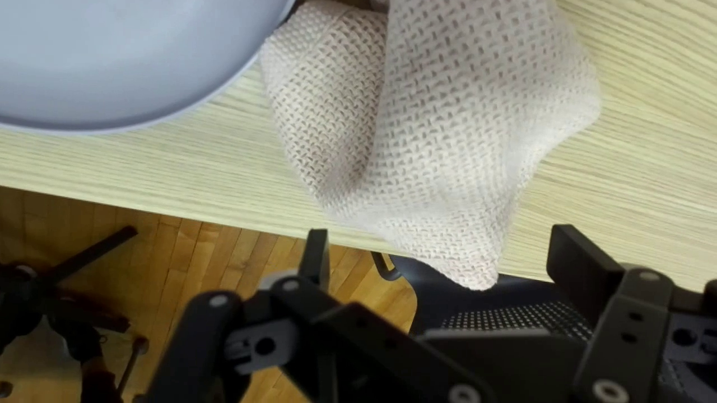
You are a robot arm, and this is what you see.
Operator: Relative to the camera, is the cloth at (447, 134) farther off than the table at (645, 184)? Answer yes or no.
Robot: No
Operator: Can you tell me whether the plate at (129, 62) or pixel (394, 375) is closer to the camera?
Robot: Pixel (394, 375)
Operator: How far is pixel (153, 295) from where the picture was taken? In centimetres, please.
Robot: 144.4 cm
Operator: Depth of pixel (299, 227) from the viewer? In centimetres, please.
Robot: 29.8 cm
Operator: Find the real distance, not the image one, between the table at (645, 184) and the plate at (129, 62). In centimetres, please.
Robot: 34.5 cm
